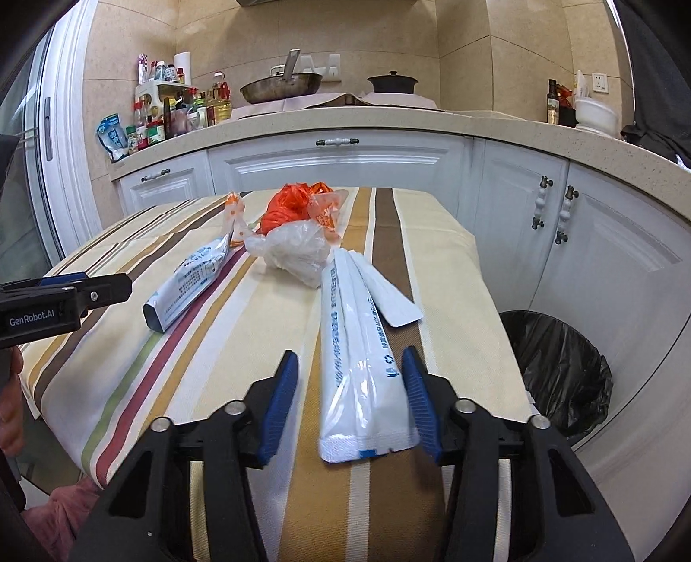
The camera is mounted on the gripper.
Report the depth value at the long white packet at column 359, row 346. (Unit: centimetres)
11.8cm.
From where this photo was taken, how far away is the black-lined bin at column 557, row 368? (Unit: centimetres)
36.5cm, roughly.
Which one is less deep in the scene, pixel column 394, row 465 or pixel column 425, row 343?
Pixel column 394, row 465 is closer.
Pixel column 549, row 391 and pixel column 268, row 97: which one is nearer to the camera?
Pixel column 549, row 391 is closest.
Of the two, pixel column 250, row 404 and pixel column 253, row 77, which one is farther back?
Pixel column 253, row 77 is more distant.
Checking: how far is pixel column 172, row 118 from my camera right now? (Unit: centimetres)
Roughly 61.0cm.
